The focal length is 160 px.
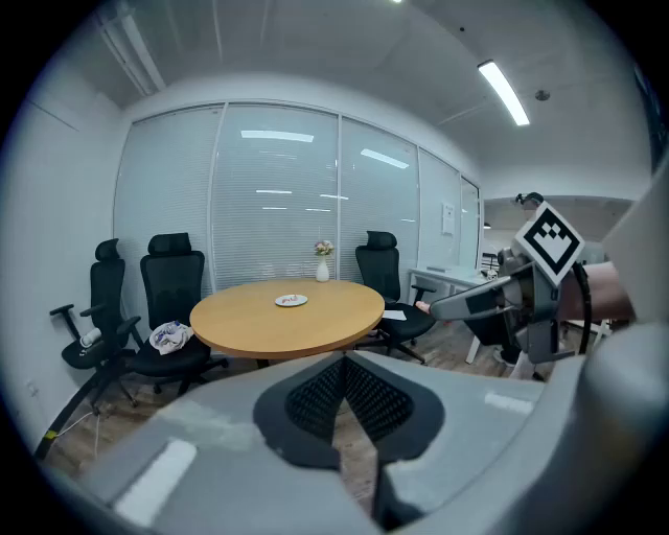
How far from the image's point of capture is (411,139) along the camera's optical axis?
5.063 feet

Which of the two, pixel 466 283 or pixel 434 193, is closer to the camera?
pixel 466 283

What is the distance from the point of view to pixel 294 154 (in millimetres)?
1164

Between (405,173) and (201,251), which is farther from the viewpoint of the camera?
(405,173)

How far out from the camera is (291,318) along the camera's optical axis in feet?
1.852

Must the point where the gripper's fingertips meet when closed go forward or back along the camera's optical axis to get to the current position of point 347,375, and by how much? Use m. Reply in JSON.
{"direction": "back", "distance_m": 0.018}

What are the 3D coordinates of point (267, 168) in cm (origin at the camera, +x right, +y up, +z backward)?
(-58.9, 84.2, -111.5)

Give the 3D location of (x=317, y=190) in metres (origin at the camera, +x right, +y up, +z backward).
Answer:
(-0.181, 0.695, -1.290)

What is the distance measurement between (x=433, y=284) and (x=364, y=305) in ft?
5.067

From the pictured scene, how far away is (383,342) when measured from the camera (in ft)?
4.488

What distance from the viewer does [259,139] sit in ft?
3.412

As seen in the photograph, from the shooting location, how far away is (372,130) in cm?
136.4

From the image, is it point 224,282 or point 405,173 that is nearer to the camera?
point 224,282

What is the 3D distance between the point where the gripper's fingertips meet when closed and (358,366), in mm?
27

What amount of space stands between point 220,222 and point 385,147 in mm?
1793

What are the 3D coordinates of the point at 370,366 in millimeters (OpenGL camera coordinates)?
(18, -54, -79)

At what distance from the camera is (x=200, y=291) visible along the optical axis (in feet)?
3.117

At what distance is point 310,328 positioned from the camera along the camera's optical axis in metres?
0.492

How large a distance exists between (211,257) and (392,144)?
7.048 ft

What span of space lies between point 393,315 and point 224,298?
120.7 centimetres

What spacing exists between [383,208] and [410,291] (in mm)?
1031

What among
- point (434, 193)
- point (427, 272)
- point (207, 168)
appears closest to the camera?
point (207, 168)

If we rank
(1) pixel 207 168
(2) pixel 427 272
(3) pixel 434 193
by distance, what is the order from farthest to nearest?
(3) pixel 434 193
(2) pixel 427 272
(1) pixel 207 168

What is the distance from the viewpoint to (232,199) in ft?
3.496

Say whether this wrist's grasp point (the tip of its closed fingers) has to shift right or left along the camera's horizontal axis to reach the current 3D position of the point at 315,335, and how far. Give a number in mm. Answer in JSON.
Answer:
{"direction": "left", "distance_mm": 76}

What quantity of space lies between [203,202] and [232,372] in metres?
1.396

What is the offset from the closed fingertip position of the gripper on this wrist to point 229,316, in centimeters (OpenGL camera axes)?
(-43.4, -12.9, -42.6)
